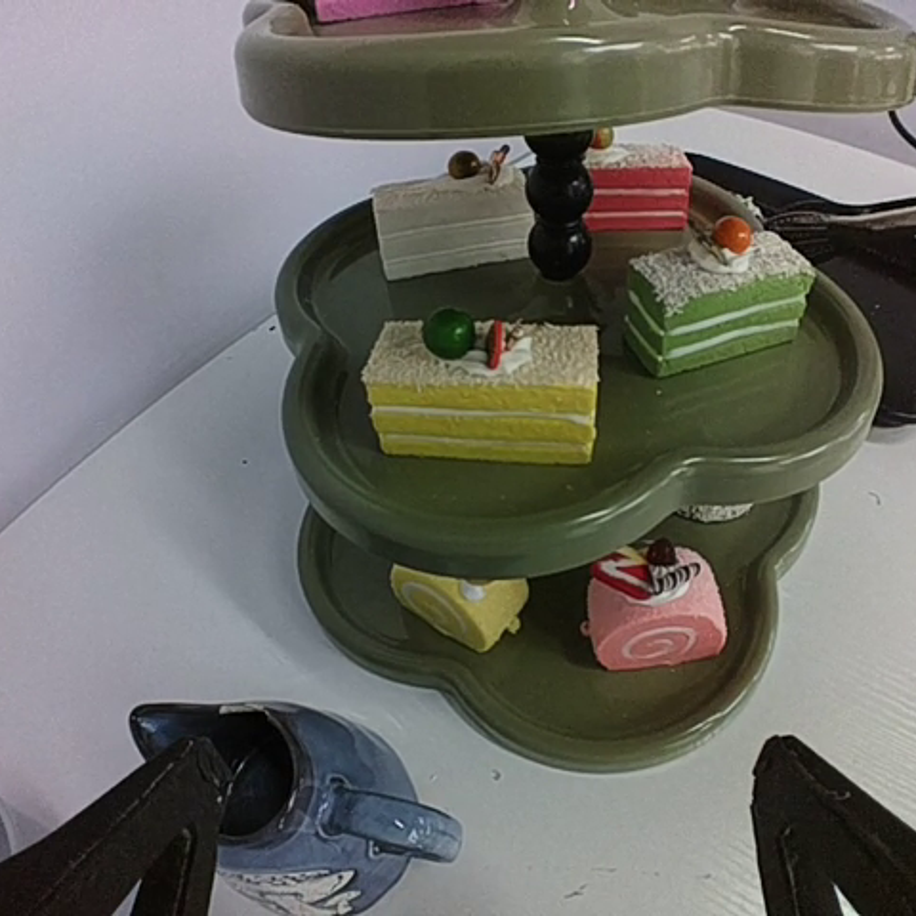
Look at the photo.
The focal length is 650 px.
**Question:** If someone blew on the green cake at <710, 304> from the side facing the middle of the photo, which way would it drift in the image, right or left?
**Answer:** right

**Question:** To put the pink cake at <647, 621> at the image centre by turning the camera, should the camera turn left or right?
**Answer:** right

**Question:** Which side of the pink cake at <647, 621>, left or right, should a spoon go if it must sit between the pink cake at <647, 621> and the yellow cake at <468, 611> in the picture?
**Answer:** left

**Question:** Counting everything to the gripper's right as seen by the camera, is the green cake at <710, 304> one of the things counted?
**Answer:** yes

